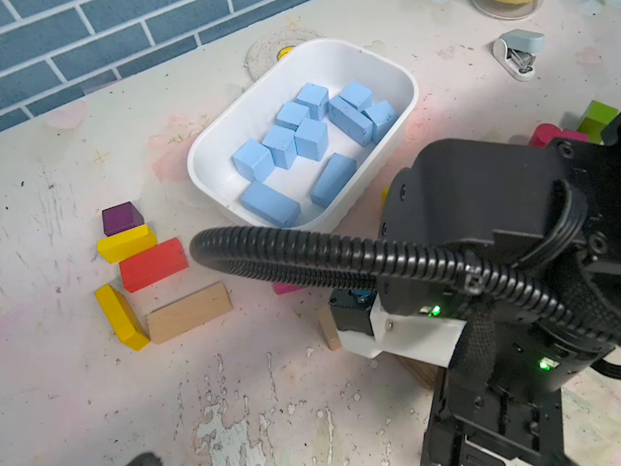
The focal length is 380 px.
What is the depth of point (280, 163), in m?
0.431
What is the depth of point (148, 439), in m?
0.315
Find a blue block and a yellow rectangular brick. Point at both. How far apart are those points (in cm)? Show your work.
Blue block: pixel (263, 199), depth ≈ 40.0 cm
Yellow rectangular brick: pixel (124, 245), depth ≈ 38.1 cm
Difference across the image ≈ 14.2 cm
Depth difference = 40.0 - 38.1 = 1.9 cm
Total distance = √(difference across the image² + depth difference²) = √(14.2² + 1.9²) = 14.3 cm
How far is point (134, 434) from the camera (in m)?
0.317
